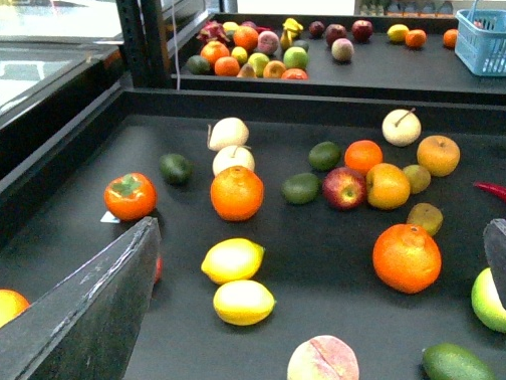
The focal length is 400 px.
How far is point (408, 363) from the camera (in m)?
0.506
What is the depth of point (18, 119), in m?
0.772
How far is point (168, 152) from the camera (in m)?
0.932
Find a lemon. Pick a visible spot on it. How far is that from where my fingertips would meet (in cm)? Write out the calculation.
Where the fingertips would meet: pixel (317, 233), depth ≈ 10.0 cm
Lemon: pixel (233, 259), depth ≈ 59.2 cm
Forward = object depth − fingertip depth = 59.2 − 10.0 = 49.2 cm
Right of the fingertips ≈ -8.5 cm
Down from the fingertips ≈ 14.9 cm
Distance = √(forward² + right² + down²) = √(49.2² + (-8.5)² + 14.9²) = 52.1 cm
